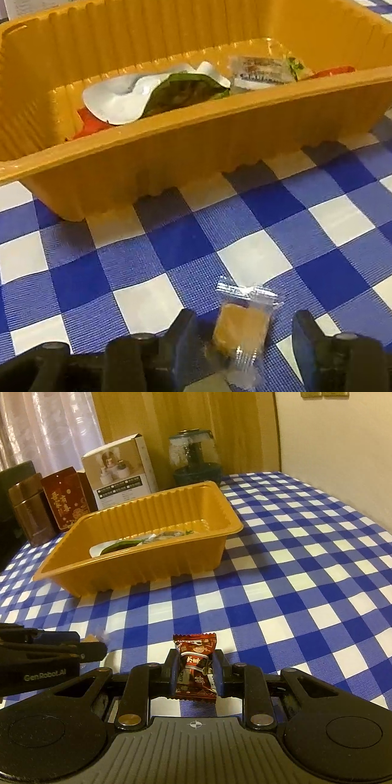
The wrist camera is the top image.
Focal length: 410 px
How far away does the orange tray seen at 171,168 sit from the point where this was shot? Answer: 0.214 m
Which of these is closer to the viewer: the point at 71,145 or the point at 331,238? Answer: the point at 71,145
Out of the point at 34,4 and the point at 42,232, which one is the farther away? Answer: the point at 34,4
What's the depth of the point at 325,25 in this frame? Answer: 0.303 m
how far between the orange tray seen at 171,168 and the point at 153,280 Answer: 0.059 m
From where this photo was taken, how far away is the point at 153,280? Answer: 0.194 m
For the log: distance between the point at 325,25 and the point at 331,238? Answer: 0.194 m
